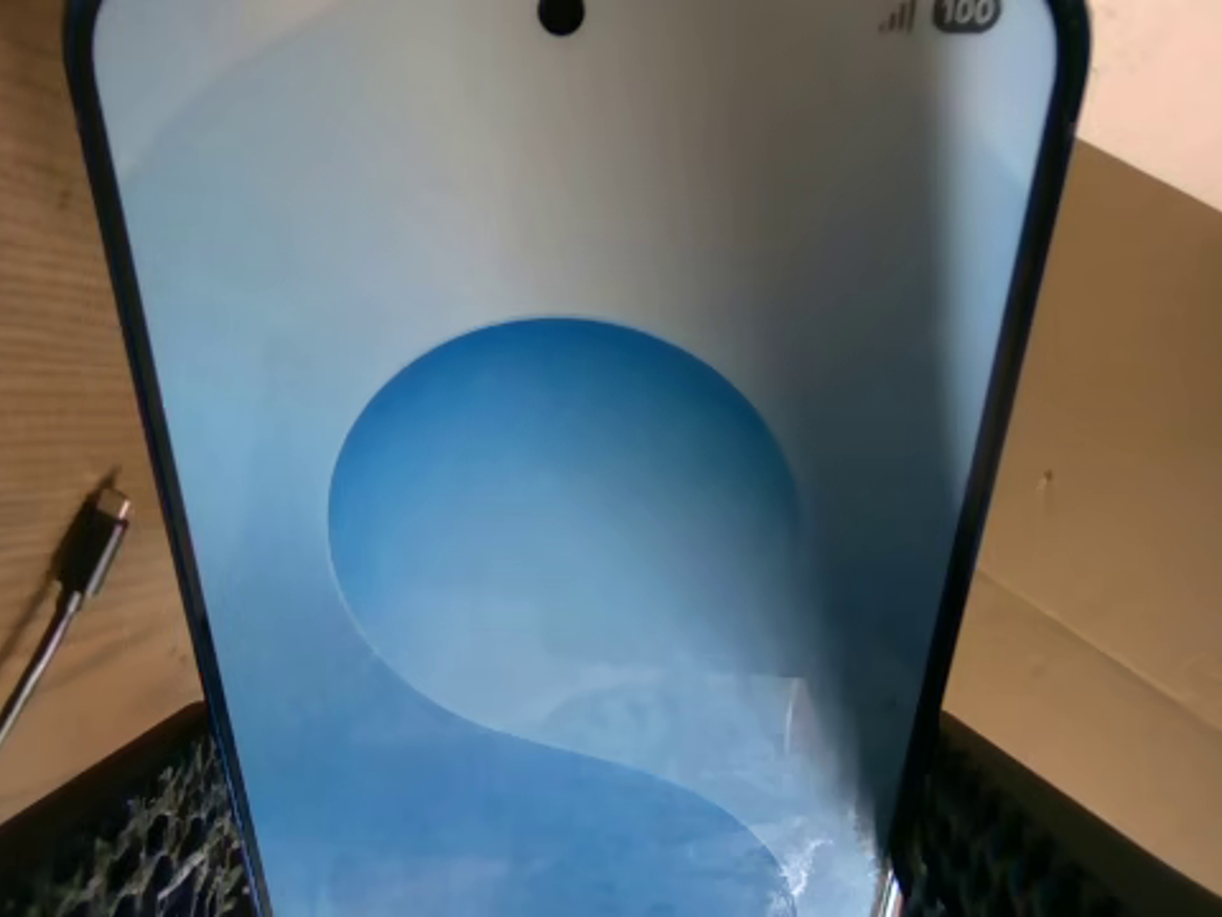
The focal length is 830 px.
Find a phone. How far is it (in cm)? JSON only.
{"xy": [579, 266], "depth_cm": 6.9}
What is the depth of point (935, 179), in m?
0.064
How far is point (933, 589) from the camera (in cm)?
7.8
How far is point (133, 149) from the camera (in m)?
0.067
